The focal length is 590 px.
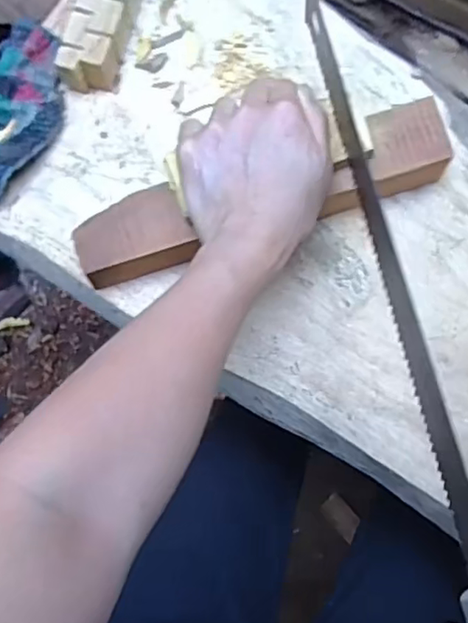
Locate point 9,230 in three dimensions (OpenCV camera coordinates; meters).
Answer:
(-0.169, -0.056, 0.467)

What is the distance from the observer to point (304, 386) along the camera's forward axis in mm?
420

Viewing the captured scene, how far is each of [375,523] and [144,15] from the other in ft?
1.471

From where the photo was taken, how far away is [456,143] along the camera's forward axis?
0.465 meters

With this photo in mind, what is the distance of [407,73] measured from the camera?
48.6cm

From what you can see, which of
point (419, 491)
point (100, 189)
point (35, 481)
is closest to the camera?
point (35, 481)

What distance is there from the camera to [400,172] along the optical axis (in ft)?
1.406

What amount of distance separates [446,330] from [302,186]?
149 millimetres

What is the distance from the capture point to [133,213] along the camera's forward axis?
430 millimetres

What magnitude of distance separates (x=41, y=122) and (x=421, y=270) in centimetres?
30.0

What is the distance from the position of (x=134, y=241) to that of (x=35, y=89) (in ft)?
0.511

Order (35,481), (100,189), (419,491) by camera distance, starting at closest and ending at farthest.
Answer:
(35,481), (419,491), (100,189)

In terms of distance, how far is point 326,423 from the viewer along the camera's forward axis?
414 mm

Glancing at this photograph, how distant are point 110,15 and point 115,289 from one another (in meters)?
0.193

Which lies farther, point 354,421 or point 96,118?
point 96,118

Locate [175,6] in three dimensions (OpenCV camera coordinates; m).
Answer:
(-0.045, -0.225, 0.512)

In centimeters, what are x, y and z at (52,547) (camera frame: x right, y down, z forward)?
(-5.9, 7.7, 18.2)

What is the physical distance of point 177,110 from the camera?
1.604 feet

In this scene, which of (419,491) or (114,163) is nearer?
(419,491)

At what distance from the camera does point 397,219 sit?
0.449 metres

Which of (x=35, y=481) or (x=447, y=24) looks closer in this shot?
(x=35, y=481)

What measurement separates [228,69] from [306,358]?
0.229 m

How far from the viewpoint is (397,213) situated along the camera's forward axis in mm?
450
